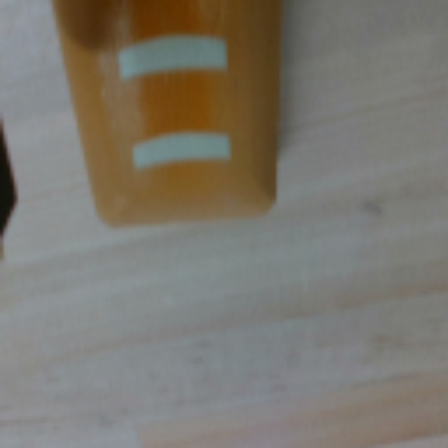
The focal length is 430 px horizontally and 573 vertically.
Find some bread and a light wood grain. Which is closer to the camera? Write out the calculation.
Bread: at (166, 106), depth: about 9.0 cm
Light wood grain: at (264, 334), depth: about 16.2 cm
Compare the depths: 9.0 < 16.2
Closer to the camera: bread
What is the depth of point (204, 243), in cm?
14.1
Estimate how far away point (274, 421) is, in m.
0.19
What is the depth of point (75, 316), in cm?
15.5
